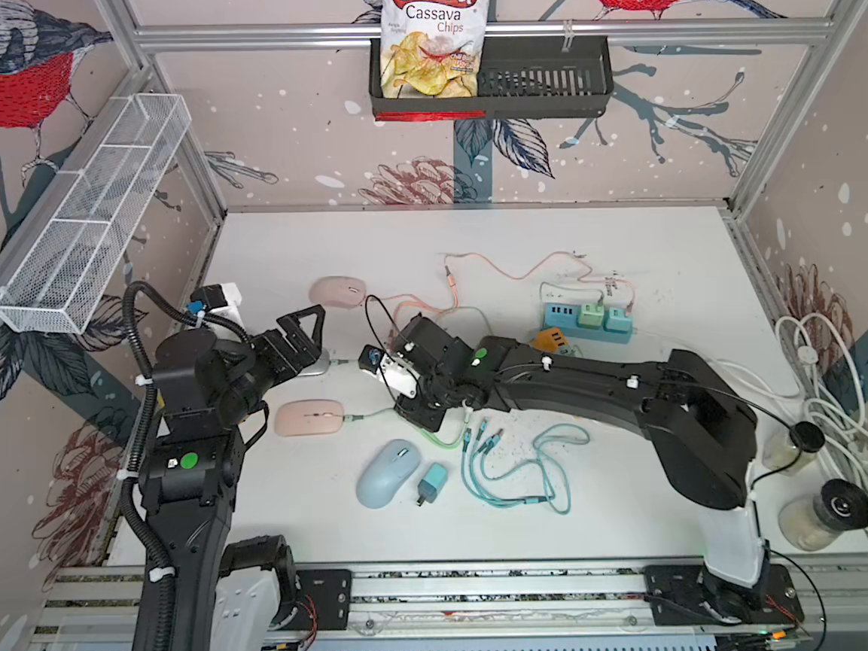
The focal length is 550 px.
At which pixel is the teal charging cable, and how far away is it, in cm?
(527, 484), 85.1 cm
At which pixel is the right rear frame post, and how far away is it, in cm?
(763, 151), 114.3 cm
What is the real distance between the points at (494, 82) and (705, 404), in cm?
73.9
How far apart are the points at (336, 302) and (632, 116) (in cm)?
70.2
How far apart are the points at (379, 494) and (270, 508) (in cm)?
20.8
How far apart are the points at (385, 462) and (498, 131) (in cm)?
68.1
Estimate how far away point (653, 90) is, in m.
1.068
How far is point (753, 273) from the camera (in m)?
1.133
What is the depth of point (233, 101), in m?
1.076
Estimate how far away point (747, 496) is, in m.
0.510
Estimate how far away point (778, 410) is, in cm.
90.4
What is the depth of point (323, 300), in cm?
106.6
